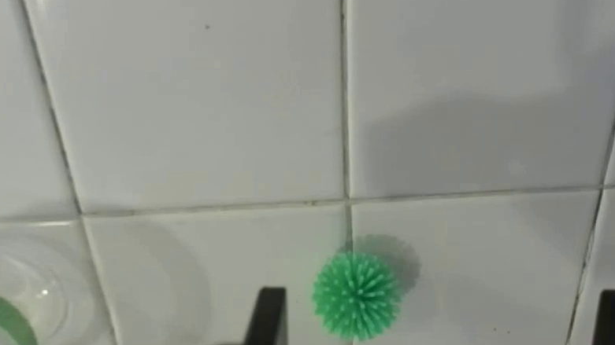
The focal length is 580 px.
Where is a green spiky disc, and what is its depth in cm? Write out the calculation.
Position in the image: (356, 291)
Endpoints: (313, 293), (399, 298)
Span in the image = sqrt((399 - 313)^2 + (298 - 293)^2) = 86 px
Physical span ≈ 3.8 cm
Distance = focal length * physical span / span in the image = 580 * 3.8 / 86 = 25.6 cm
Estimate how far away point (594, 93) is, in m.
0.230
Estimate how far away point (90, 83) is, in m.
0.215
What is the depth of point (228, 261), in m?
0.258
